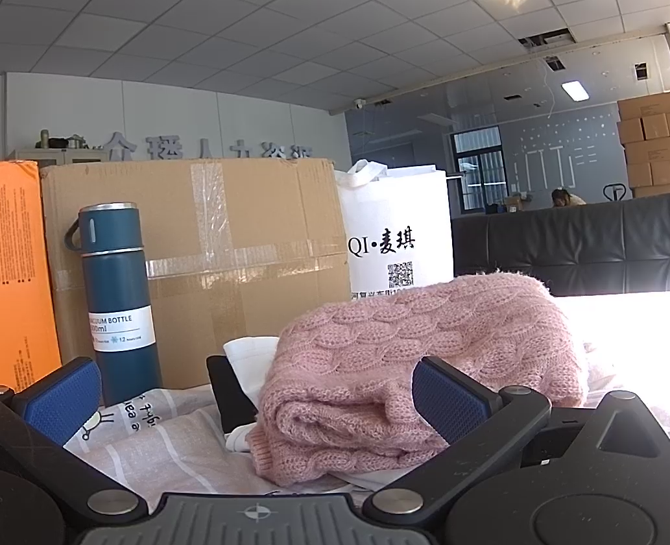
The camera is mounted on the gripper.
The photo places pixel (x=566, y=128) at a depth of 5.3 metres.
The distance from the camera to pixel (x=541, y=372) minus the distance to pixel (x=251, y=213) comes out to -0.4 metres.
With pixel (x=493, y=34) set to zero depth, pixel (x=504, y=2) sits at -0.6 metres.
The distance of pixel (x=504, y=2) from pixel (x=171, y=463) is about 4.0 metres.
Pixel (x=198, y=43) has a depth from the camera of 3.4 metres.
